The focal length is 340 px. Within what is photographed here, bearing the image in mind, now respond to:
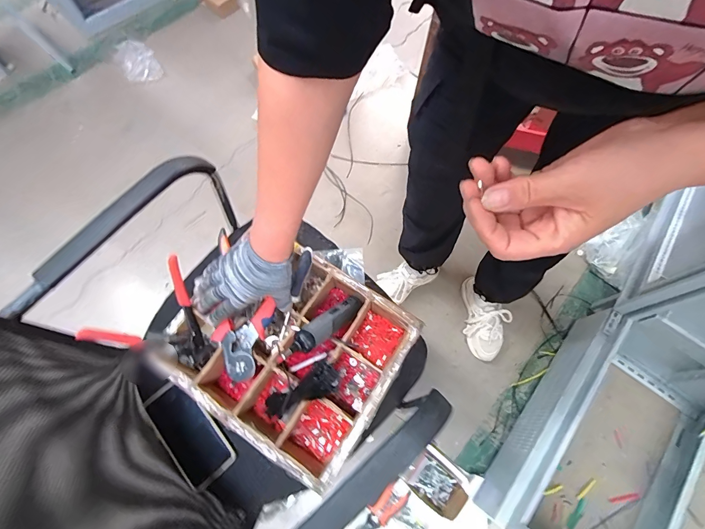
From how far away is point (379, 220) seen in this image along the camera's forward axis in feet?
3.895

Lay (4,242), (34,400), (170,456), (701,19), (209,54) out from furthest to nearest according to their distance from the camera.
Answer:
(209,54)
(4,242)
(170,456)
(34,400)
(701,19)

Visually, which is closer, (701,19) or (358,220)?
(701,19)

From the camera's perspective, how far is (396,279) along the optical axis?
100.9cm

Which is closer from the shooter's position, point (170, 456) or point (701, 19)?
point (701, 19)

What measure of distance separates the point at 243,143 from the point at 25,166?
79.4cm

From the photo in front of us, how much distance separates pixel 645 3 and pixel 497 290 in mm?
789

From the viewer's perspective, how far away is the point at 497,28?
0.748 ft

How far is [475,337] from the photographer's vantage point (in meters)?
0.993

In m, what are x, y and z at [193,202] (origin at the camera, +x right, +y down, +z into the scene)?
(-0.538, -0.208, 1.160)

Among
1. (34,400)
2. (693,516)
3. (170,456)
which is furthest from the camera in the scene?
(693,516)

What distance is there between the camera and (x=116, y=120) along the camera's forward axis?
1.332 meters

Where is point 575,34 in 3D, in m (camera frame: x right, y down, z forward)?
(0.128, -0.132, 0.197)

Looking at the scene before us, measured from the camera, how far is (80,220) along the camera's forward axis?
1.326 m

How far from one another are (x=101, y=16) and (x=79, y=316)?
134.9 centimetres

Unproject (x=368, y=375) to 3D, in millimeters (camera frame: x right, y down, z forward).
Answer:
(28, 184, 570)

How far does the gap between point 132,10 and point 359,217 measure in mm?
1425

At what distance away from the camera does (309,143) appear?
13.45 inches

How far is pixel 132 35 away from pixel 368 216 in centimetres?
131.5

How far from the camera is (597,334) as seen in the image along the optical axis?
2.830 ft

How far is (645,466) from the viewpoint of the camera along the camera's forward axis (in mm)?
883

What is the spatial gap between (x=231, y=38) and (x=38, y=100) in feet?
2.586
